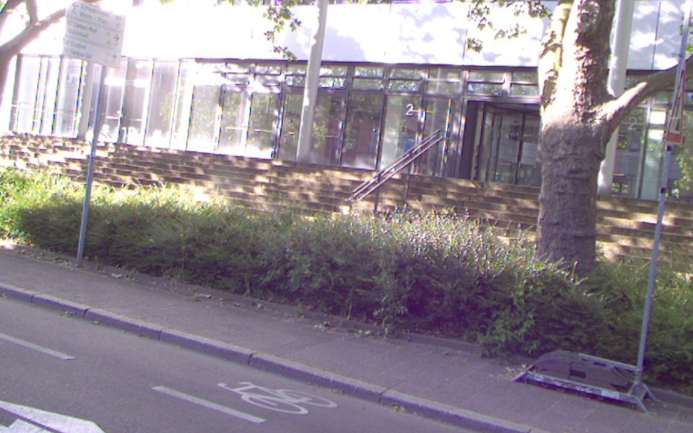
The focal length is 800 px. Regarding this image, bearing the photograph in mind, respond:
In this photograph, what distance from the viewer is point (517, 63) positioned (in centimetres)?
2170

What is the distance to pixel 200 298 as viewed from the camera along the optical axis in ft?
33.2

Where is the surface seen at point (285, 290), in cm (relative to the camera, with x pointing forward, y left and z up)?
(980, 75, -86)

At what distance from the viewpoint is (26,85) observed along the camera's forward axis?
108ft

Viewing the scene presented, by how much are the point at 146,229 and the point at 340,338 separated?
4131 mm

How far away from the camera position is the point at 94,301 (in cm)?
903

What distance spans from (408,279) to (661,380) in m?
2.69

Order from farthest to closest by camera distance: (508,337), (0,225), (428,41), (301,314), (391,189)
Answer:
(428,41), (391,189), (0,225), (301,314), (508,337)

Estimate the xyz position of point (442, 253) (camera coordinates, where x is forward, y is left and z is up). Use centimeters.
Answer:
(899, -107, -40)

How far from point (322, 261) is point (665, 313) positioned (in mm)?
3757

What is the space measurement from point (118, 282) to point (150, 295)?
2.90ft

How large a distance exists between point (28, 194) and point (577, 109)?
8.94 meters

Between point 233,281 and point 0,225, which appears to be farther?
point 0,225

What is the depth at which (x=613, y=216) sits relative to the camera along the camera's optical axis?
1569cm

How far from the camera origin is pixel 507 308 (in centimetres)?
840

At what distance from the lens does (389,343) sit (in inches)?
340

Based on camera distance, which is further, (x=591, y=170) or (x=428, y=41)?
(x=428, y=41)

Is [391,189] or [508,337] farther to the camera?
[391,189]

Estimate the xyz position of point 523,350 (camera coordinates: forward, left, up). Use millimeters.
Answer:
(8240, -1781, -1307)

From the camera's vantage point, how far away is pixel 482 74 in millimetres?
27339

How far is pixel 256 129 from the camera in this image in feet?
99.6

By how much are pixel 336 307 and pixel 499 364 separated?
2172 millimetres

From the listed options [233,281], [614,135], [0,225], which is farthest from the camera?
[0,225]
